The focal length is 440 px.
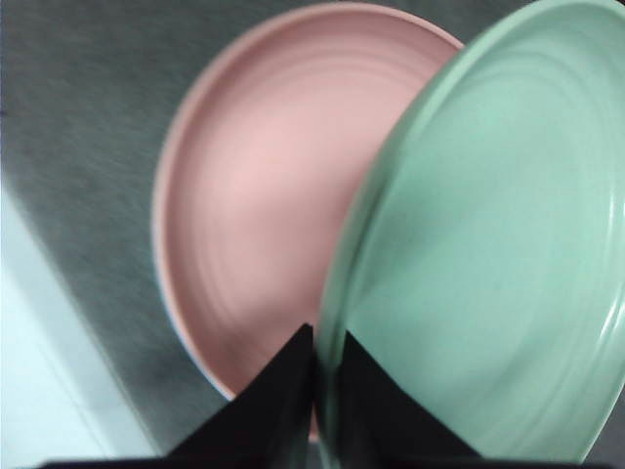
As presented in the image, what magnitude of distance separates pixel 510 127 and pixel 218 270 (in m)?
0.129

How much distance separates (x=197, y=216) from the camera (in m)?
0.189

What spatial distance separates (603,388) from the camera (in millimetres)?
203

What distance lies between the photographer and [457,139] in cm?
12.8

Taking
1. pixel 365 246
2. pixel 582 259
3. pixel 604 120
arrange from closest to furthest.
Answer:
pixel 365 246 → pixel 604 120 → pixel 582 259

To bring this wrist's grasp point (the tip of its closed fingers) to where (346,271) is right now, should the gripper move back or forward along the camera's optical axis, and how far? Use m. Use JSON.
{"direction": "back", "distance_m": 0.025}

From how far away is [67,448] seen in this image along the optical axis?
0.188 m

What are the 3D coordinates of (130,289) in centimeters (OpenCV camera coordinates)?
(-8.4, 2.5, 19.6)

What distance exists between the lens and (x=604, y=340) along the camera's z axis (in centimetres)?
20.7

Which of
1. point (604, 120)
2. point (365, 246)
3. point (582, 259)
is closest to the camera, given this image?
point (365, 246)

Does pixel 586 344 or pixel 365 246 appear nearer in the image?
pixel 365 246

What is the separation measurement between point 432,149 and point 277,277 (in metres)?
0.110

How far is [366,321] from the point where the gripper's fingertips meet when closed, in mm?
13

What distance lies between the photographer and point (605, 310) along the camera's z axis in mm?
208

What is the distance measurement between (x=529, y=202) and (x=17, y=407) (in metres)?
0.217

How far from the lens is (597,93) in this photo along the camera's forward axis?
6.25 inches

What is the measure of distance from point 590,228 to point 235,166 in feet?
0.513

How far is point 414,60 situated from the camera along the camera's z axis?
0.218 meters

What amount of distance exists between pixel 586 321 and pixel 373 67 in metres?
0.155

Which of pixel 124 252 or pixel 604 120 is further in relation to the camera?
pixel 124 252

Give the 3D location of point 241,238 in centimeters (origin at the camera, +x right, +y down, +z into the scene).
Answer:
(-3.6, 0.3, 20.1)

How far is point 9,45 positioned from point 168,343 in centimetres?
14.0

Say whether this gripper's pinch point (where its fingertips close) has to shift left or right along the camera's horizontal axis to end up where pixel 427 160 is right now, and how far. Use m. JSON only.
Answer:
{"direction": "right", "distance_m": 0.029}

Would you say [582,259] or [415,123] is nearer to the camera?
[415,123]

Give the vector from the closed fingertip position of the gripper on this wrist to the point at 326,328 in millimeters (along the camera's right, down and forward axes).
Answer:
(0, -8, -24)

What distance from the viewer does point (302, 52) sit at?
0.642 ft

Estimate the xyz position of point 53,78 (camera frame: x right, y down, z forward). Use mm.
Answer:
(-110, -64, 182)
